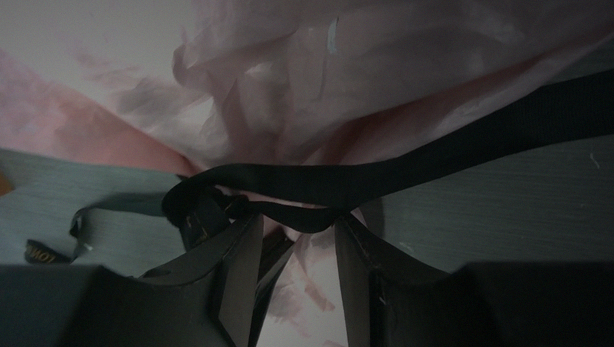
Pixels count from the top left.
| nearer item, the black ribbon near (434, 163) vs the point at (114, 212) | black ribbon near (434, 163) |
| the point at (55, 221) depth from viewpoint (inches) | 13 |
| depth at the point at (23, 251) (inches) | 16 |
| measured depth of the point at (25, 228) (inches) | 15 |
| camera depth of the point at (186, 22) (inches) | 4 |
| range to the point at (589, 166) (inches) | 5 |
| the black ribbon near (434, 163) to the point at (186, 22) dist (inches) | 5 |
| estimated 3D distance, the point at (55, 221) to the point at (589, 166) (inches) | 18 |
